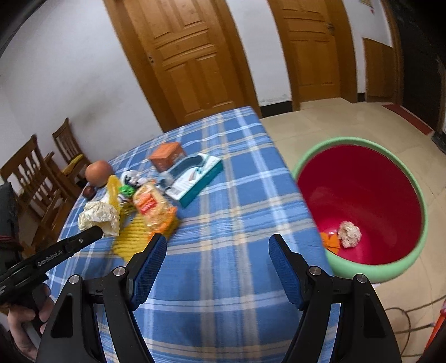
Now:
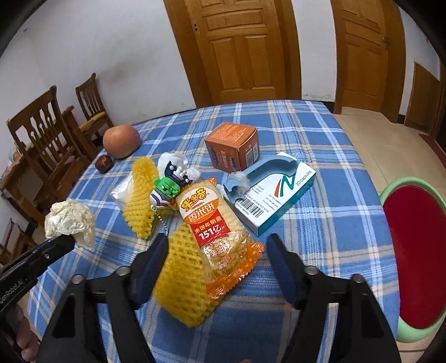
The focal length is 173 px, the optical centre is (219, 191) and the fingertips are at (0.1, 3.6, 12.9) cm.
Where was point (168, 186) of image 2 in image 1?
[126, 189]
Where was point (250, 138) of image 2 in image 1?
[174, 150]
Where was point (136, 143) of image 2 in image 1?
[110, 173]
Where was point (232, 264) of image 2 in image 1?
[160, 222]
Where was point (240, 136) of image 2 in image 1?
[167, 151]
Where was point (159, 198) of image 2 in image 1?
[122, 198]
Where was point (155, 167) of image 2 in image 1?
[119, 180]
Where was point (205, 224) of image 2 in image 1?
[144, 203]
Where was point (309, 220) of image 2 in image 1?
[218, 191]
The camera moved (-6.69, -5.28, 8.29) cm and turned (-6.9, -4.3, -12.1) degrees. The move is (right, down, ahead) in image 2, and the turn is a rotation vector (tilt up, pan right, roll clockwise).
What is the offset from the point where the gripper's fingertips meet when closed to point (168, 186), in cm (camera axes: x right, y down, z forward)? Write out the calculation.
Same point in image 1: (126, 189)
Lens distortion: too large to triangulate
Depth ≈ 15.1 cm
Right of the camera ≈ -4.6 cm
Down from the camera ≈ -0.4 cm
Offset = (right, down, depth) - fingertips = (-4.6, -0.4, 15.1) - (0.1, 3.6, 12.9) = (-4.7, -4.0, 2.2) cm
Would closing now pinch that exact spot? no
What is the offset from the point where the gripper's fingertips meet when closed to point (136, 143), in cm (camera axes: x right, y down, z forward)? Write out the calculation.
Same point in image 1: (110, 173)
Lens distortion: too large to triangulate
Depth ≈ 30.0 cm
Right of the camera ≈ -16.2 cm
Down from the camera ≈ -9.2 cm
Offset = (right, down, depth) - fingertips = (-16.2, -9.2, 30.0) - (0.1, 3.6, 12.9) = (-16.3, -12.8, 17.1) cm
Would closing now pinch that exact spot? no
